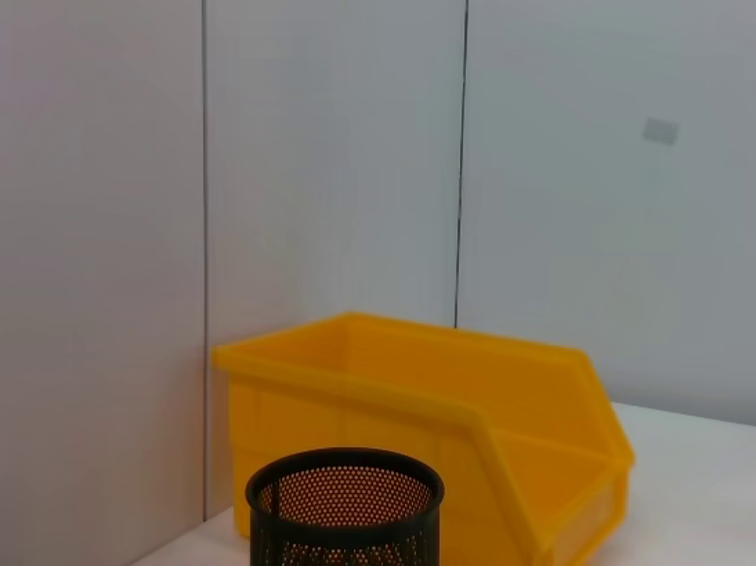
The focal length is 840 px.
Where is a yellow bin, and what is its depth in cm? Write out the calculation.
Pixel: (513, 417)
Opposite edges: (230, 413), (627, 473)
Size in pixels = √((627 - 230)² + (473 - 413)²) = 402 px
Physical size ≈ 23.3 cm
Depth = focal length · physical size / size in pixels = 840 · 23.3 / 402 = 48.7 cm
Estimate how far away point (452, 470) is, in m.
0.418
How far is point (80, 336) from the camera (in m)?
0.444
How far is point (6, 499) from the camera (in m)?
0.412
